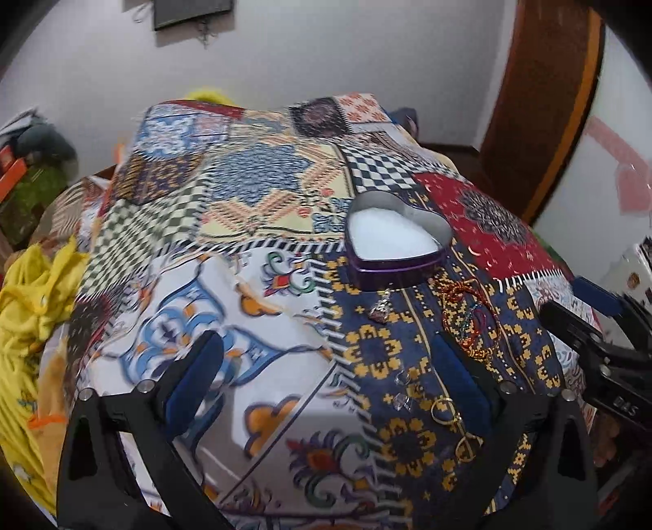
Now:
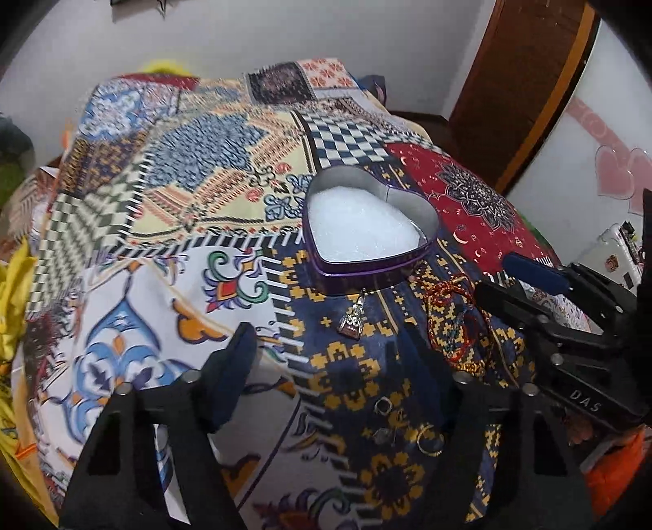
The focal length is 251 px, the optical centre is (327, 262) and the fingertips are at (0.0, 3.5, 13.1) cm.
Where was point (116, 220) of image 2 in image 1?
[184, 222]
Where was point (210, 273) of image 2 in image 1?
[268, 267]
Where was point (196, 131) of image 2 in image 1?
[252, 158]
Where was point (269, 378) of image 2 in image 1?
[313, 344]
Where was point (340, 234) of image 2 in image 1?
[373, 242]
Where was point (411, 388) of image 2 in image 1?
[427, 366]
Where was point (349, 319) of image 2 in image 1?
[378, 306]
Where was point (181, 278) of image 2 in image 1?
[244, 269]
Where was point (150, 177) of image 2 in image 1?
[214, 192]
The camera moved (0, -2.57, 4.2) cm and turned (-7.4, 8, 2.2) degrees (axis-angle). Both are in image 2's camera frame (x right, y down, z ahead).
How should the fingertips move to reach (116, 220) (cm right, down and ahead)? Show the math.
In image 1: (184, 222)
Lens distortion: too large to triangulate
Depth by eye ≈ 14.7 cm
Right of the camera ≈ -17.0 cm
Down from the camera ≈ -3.4 cm
Offset = (right, down, depth) - fingertips = (-17.0, -3.4, 14.7) - (0.0, 3.5, 13.1) = (-17.0, -6.9, 1.6) cm
Between the fingers? no
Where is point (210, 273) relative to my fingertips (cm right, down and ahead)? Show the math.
In image 1: (268, 267)
Lens distortion: small
With the camera's turn undone = (268, 267) rotated by (7.4, -8, -2.2) degrees = (229, 237)
Shift in y = 237 - 273 = -36 px
Pixels from centre = 237 - 262 = -25 px
Depth = (focal length · move down - pixels from centre · move ahead) / shift = (251 · (-2.57) - (-25) · 4.2) / (-36) = (-645.07 - (-105)) / (-36) = -540.07 / (-36) = 15.0 cm
Right of the camera ≈ -7.5 cm
Down from the camera ≈ 0.7 cm
Offset = (right, down, depth) - fingertips = (-7.5, 0.7, 15.0) - (0.0, 3.5, 13.1) = (-7.5, -2.8, 1.9) cm
Between the fingers? no
